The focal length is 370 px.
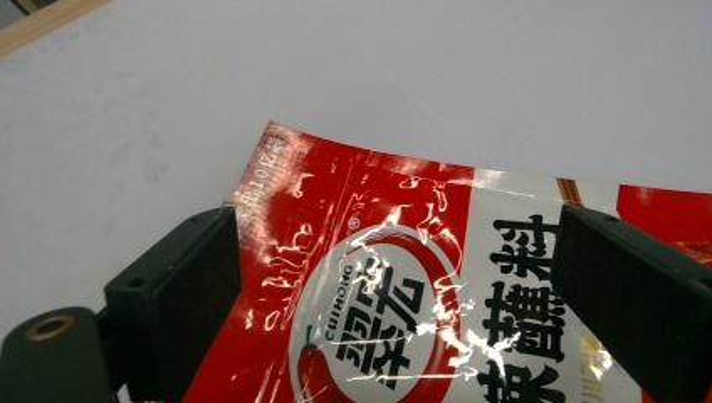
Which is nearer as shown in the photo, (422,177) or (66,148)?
(422,177)

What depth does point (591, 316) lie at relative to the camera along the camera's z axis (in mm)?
81

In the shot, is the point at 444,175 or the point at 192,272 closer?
the point at 192,272

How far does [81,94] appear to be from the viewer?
23.5 centimetres

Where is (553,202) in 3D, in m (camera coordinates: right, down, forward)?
(0.082, 0.000, 0.151)

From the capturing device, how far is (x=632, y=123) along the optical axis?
175 millimetres

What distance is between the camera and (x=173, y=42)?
0.250 metres

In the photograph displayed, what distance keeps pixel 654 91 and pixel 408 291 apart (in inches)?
6.40

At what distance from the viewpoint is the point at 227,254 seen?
8.7 centimetres

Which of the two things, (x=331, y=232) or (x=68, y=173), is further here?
(x=68, y=173)

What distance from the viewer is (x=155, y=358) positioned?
6.3 cm

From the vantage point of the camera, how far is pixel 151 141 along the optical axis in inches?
8.18

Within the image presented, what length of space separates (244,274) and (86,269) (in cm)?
8.7

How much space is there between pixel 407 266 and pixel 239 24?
0.206 meters

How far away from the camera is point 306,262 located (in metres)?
0.154

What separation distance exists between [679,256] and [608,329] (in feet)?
0.067

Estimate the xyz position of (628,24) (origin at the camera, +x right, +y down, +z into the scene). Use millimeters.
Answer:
(155, -101, 206)
